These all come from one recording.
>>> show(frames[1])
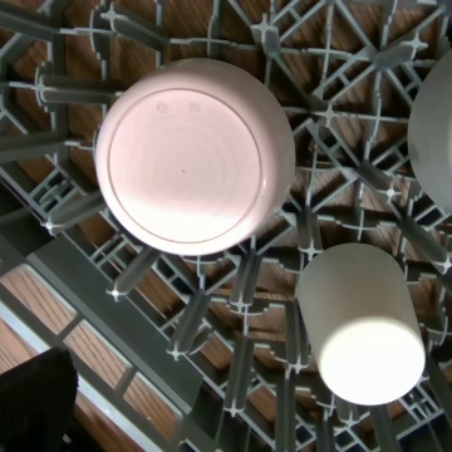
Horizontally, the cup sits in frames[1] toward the right.
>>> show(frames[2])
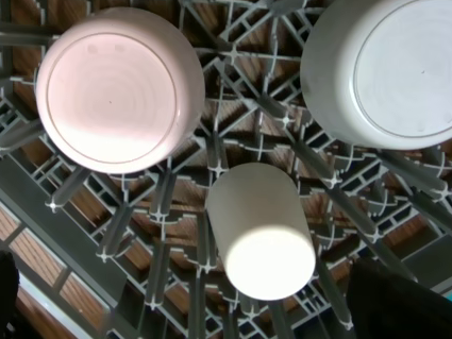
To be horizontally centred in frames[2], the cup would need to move right.
